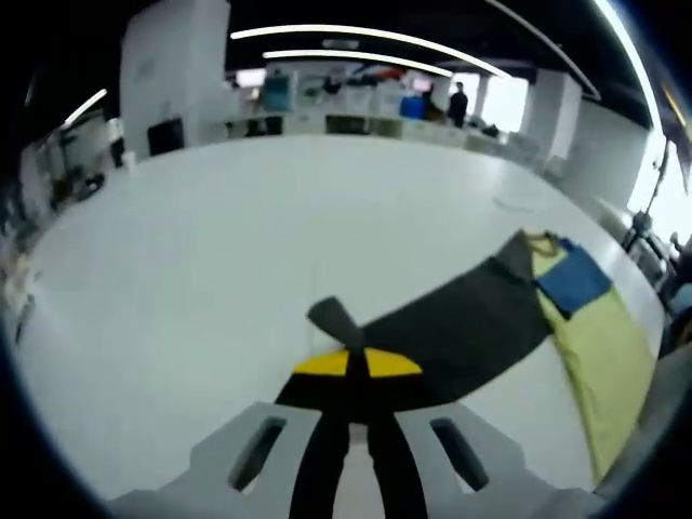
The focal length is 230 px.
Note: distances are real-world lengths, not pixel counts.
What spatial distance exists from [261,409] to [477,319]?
22.6 centimetres

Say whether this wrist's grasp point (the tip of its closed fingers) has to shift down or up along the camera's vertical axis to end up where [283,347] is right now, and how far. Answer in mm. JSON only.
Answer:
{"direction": "down", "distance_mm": 31}

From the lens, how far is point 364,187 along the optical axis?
44.6cm

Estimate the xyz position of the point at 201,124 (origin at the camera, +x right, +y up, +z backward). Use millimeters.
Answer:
(-1637, 1369, -1780)

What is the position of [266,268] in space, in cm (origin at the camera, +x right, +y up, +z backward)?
(-10.0, -1.8, -24.9)

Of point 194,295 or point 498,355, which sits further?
point 194,295

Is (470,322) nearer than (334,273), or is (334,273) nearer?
(470,322)

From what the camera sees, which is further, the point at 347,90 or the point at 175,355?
the point at 347,90

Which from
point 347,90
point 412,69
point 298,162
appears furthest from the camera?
point 412,69

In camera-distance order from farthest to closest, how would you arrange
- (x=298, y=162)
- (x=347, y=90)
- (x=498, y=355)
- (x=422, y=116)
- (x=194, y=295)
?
1. (x=422, y=116)
2. (x=347, y=90)
3. (x=298, y=162)
4. (x=194, y=295)
5. (x=498, y=355)

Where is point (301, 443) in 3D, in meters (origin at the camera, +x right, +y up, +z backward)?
(-0.014, -0.050, -0.044)

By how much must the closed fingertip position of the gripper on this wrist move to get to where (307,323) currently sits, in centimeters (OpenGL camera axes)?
(-4.0, -1.4, -7.6)

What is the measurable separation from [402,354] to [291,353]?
95mm

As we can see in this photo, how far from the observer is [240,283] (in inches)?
8.96

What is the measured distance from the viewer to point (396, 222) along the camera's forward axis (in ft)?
1.151

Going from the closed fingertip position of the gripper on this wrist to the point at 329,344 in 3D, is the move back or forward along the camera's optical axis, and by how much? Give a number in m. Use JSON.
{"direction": "forward", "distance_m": 0.061}

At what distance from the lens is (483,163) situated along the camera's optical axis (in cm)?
81.3

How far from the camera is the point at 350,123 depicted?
9.369ft

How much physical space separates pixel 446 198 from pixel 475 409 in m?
0.406

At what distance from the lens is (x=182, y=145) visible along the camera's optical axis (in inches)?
63.29

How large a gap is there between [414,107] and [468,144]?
0.825 meters

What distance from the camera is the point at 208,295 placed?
20.8cm

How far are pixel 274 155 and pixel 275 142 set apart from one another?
182 millimetres

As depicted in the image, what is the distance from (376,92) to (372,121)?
1.041 m

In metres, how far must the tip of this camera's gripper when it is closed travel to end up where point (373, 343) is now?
0.073

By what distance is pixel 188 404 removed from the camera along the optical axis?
11.8cm

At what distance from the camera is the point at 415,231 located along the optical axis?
0.334 meters
